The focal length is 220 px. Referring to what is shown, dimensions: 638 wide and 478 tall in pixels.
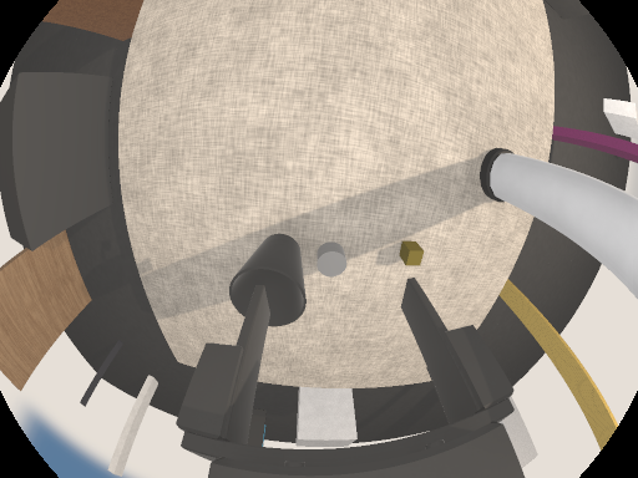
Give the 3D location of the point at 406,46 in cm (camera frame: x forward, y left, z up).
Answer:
(19.8, -11.8, 25.9)

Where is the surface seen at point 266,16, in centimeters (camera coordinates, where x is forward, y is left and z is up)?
(17.9, 7.1, 29.7)

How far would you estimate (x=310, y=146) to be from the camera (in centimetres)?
26.3

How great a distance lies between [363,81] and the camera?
22.6cm

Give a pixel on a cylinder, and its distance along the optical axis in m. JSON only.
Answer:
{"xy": [330, 259], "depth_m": 0.300}

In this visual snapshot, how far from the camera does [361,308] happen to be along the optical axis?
37.8cm

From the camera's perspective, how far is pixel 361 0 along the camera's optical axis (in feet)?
0.548

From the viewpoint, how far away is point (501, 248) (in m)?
0.331

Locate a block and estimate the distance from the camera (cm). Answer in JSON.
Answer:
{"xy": [411, 253], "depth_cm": 29.4}

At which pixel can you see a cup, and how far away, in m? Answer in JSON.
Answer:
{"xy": [274, 283], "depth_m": 0.307}

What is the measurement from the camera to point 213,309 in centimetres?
38.2

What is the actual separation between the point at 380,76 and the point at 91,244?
6.675 feet

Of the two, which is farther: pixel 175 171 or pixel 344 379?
pixel 344 379

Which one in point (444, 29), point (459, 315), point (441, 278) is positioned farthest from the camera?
point (459, 315)

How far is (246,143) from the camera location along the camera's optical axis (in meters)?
0.260

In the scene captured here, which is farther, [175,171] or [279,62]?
[175,171]

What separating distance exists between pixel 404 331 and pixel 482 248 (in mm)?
233

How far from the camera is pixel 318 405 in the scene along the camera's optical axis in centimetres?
118.2

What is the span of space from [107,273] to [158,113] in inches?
69.67

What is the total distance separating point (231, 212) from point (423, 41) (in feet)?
1.230
